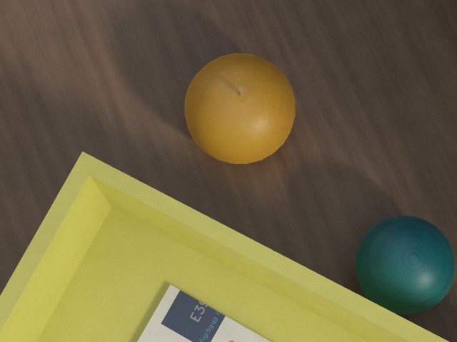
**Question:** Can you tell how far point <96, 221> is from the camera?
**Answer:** 27.3 inches.

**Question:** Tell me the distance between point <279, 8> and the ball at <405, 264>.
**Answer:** 8.8 inches.

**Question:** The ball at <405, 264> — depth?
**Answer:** 25.4 inches.

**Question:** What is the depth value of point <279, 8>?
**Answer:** 29.6 inches.

